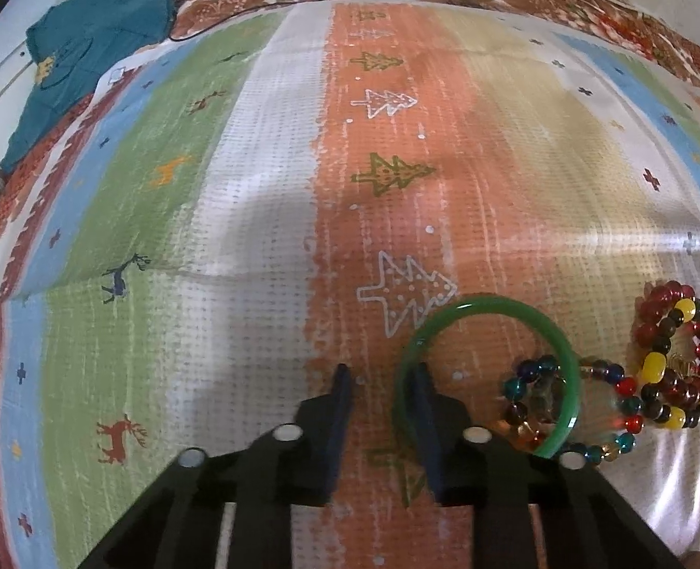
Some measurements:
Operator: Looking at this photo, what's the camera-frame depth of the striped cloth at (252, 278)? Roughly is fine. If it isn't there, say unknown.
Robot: approximately 14 cm
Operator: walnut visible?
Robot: no
